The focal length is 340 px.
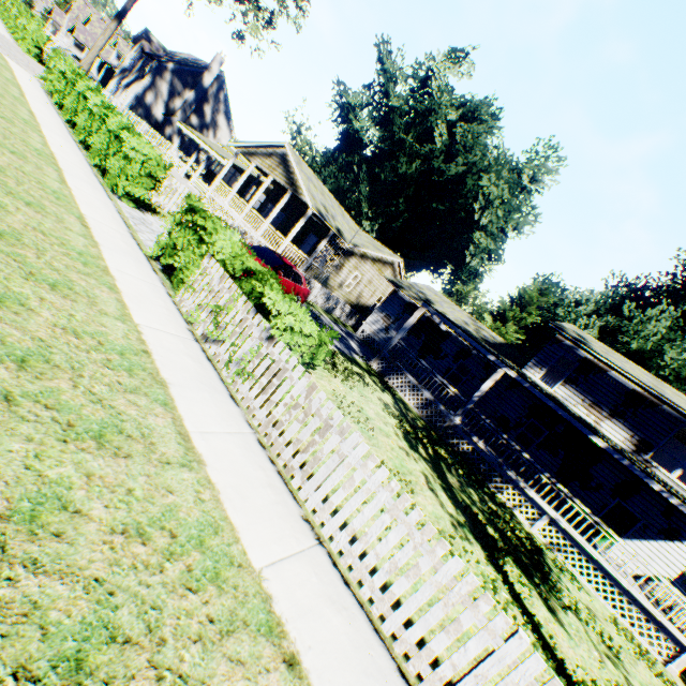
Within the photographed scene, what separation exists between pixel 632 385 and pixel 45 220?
2292 cm

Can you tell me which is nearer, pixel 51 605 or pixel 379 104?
pixel 51 605

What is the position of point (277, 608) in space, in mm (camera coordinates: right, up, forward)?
(-595, -2394, 3096)

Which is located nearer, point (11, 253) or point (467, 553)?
point (11, 253)

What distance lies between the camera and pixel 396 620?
3723 mm

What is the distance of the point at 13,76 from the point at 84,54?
5522 cm

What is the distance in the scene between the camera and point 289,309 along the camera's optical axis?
572cm

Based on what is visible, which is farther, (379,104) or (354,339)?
(379,104)

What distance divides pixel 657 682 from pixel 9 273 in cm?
1690

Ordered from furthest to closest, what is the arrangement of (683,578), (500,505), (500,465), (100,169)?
(683,578)
(500,465)
(500,505)
(100,169)

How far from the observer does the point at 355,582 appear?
402cm

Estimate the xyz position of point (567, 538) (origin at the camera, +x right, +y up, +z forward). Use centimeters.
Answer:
(855, -745, 1305)

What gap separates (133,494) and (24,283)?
318cm

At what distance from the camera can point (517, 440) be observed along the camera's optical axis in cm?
1917

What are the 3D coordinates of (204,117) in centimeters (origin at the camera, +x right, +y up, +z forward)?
(-1686, 2740, 4166)

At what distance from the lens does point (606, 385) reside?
17.6m

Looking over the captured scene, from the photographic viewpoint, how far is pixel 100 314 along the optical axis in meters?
4.82

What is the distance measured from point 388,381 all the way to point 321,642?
596 inches

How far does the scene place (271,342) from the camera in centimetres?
557

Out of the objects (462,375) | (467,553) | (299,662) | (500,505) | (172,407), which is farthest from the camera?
(462,375)

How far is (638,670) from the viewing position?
897 cm

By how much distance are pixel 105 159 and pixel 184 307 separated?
25.5 ft

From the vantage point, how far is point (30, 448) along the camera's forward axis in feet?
8.90
